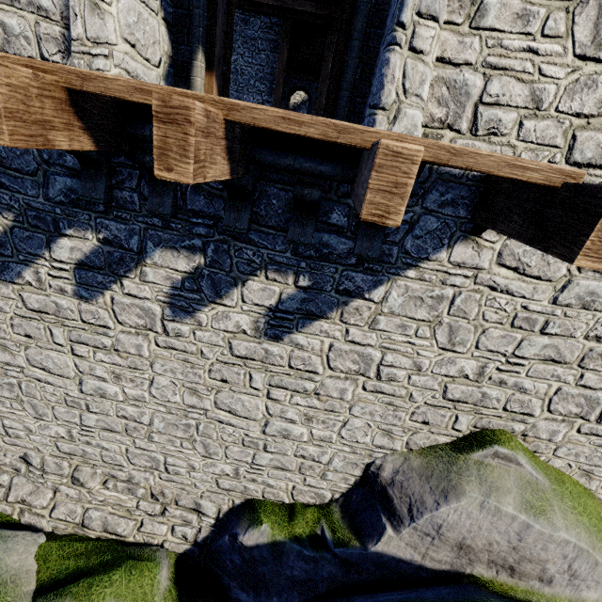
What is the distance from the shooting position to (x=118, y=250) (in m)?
4.39

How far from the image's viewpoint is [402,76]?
3.05 m

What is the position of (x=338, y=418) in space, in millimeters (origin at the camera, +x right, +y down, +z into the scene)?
(655, 2064, 5305)

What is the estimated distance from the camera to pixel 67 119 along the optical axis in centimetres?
257

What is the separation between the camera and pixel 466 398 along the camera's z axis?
485cm

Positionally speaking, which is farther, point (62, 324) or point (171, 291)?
point (62, 324)

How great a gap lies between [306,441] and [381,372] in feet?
6.82

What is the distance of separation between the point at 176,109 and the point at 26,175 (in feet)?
11.8

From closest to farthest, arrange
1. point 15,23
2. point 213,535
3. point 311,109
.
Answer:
1. point 15,23
2. point 213,535
3. point 311,109

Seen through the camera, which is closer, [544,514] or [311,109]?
[544,514]

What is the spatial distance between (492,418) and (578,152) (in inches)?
155

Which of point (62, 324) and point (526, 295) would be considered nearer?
point (526, 295)

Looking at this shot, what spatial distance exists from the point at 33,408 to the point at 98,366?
2101 millimetres

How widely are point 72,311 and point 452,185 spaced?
5.92 m

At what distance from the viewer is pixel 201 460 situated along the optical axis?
6156 mm

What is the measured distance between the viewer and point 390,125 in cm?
321

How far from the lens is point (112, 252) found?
4418 mm

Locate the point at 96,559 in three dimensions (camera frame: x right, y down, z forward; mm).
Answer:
(-4338, 5475, 6383)

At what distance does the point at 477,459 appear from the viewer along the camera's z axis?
4941 millimetres

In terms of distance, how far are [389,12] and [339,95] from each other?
0.99m

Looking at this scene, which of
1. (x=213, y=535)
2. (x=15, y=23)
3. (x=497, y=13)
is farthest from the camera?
(x=213, y=535)

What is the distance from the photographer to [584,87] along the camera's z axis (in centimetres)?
310

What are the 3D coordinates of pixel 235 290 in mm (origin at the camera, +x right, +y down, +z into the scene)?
(-971, -161, 4469)
